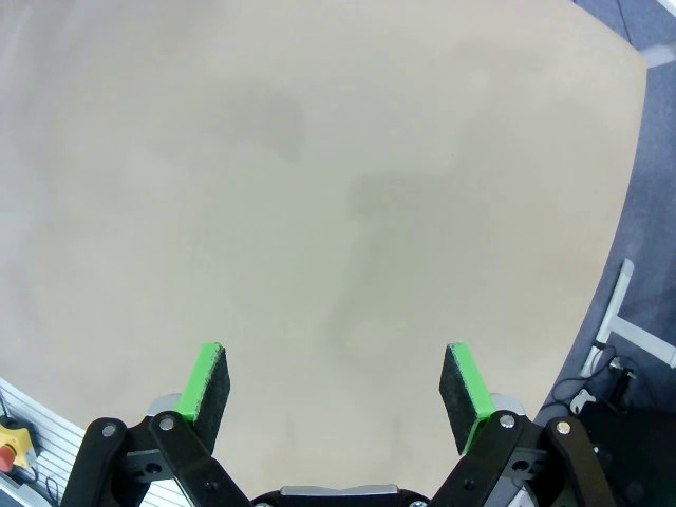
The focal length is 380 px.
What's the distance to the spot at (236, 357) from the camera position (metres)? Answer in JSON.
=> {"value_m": 0.321}
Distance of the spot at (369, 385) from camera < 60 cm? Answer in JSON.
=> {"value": true}
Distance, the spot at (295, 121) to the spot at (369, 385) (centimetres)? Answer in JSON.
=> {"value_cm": 23.4}
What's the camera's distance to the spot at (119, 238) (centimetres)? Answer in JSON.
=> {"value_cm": 29.9}
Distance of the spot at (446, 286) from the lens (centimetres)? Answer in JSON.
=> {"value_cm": 31.7}
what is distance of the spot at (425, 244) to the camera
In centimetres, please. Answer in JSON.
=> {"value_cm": 31.0}
